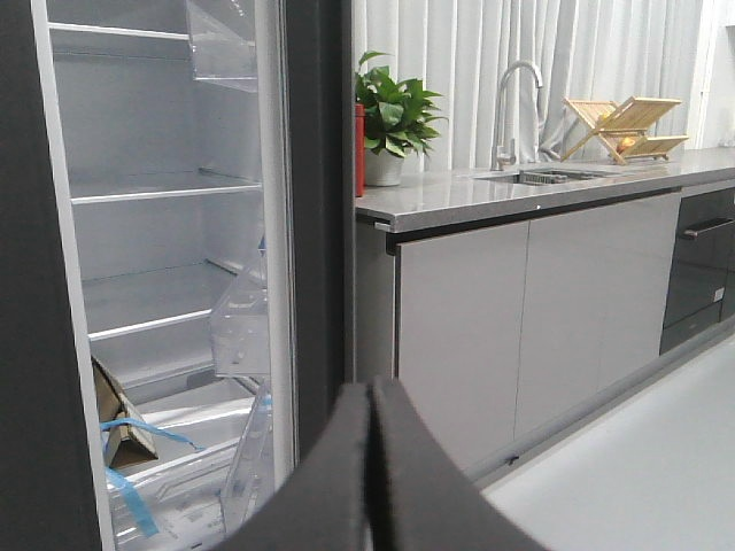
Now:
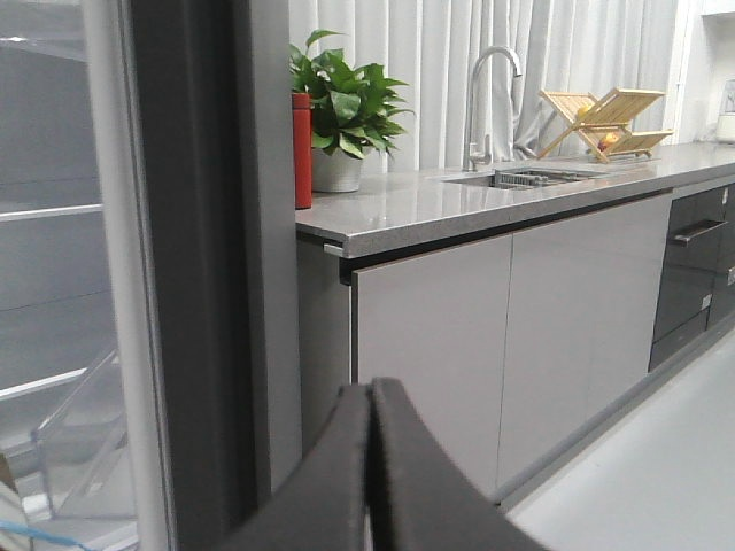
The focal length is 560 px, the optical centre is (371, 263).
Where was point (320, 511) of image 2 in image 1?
on the gripper
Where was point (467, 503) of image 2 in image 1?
on the gripper
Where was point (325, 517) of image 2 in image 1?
on the gripper
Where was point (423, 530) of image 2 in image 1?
on the gripper
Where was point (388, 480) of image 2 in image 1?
on the gripper
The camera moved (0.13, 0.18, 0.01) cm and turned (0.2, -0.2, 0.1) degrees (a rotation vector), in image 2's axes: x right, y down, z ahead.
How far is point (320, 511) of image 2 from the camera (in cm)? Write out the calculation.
Match in image 1: it moves with the camera, so can't triangulate
Depth by eye ~ 7.0 cm
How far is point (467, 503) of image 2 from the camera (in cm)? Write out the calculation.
Match in image 1: it moves with the camera, so can't triangulate
Depth by eye ~ 7.2 cm
